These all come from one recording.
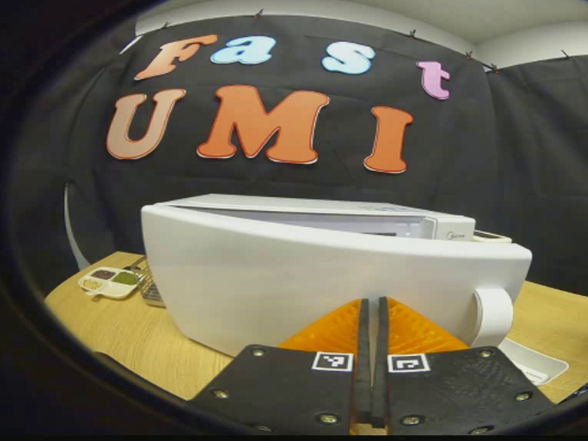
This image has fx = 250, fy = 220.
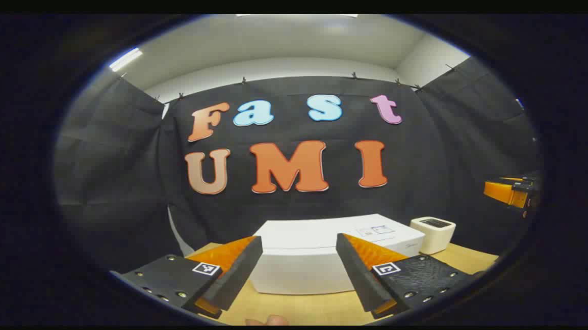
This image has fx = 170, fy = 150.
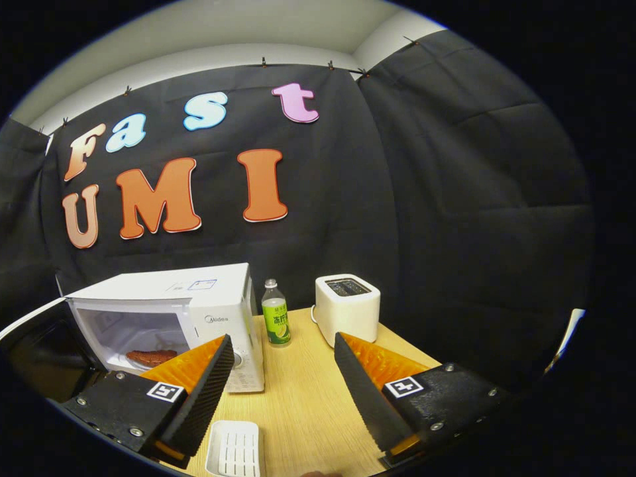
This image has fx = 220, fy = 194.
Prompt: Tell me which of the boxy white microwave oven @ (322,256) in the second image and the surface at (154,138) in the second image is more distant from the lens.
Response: the surface at (154,138) in the second image

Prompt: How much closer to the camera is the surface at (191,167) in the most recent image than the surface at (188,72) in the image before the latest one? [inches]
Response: 18.5 in

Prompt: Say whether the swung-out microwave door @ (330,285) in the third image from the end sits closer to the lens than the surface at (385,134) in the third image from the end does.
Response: yep

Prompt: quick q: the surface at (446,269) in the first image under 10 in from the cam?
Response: yep

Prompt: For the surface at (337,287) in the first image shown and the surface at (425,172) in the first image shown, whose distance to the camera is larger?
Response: the surface at (425,172) in the first image shown

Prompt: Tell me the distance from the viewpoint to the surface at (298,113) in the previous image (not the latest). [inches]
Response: ~34.1 in

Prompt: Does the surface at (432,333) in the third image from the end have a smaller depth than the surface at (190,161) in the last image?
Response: yep

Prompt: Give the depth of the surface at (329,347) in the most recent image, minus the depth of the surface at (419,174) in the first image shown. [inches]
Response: -8.6 in

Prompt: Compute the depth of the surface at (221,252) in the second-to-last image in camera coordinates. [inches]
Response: ~4.2 in

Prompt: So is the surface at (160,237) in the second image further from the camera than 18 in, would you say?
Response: yep

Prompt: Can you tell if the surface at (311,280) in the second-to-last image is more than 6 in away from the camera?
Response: yep

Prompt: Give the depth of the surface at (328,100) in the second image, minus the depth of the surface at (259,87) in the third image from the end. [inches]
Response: 6.3 in

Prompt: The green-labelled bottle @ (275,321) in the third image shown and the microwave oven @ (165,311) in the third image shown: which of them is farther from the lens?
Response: the green-labelled bottle

